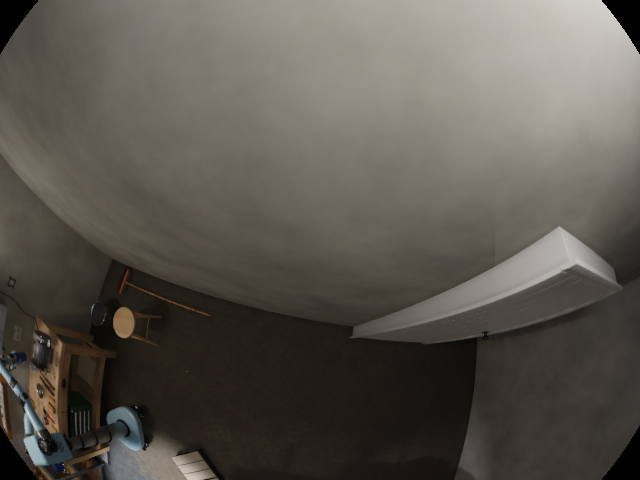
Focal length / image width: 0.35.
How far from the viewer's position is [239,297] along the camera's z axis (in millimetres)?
1713

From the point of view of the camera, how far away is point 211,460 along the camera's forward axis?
1234mm

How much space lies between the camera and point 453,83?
7.52 inches

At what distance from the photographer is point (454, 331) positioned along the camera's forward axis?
1196 millimetres

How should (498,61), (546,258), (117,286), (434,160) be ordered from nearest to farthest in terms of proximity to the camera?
(498,61)
(434,160)
(546,258)
(117,286)

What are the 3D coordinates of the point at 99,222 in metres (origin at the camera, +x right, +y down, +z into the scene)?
(-1.319, -0.105, 0.864)

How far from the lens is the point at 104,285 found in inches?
71.48

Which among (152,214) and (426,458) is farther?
(426,458)

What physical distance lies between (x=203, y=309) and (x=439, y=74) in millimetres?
2400

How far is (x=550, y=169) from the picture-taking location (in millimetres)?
229

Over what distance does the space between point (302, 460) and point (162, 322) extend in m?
1.997

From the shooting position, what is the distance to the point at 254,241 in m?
0.684

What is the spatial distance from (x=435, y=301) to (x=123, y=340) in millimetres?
2925

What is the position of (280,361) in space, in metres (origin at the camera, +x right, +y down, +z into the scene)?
(-0.373, 1.148, 1.870)

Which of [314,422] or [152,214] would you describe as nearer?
[152,214]

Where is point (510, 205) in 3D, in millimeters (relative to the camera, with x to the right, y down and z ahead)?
(392, -71, 337)

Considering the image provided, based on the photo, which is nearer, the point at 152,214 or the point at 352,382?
the point at 152,214

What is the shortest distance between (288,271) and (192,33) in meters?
0.820

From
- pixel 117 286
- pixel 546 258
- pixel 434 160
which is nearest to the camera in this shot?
pixel 434 160

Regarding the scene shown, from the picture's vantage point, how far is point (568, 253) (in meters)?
0.294

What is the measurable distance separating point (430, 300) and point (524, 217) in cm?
66.5

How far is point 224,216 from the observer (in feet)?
1.885

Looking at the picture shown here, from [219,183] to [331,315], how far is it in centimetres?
144.5
